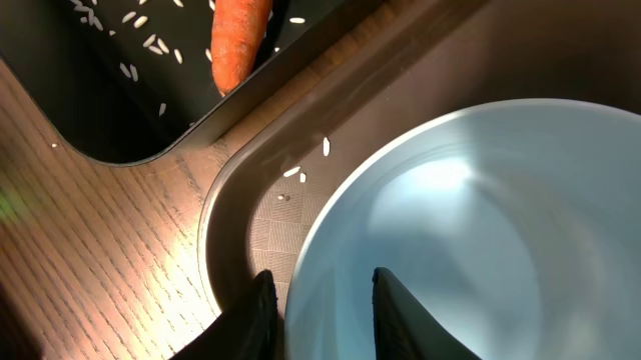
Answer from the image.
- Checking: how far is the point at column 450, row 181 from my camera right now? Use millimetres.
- 116 mm.
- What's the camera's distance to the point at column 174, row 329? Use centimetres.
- 14.1 cm.
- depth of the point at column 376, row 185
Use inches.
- 4.4 in.
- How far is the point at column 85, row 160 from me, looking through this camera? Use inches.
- 5.6 in.
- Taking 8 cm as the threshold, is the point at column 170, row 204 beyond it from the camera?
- Yes.
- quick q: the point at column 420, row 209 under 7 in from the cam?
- Yes.
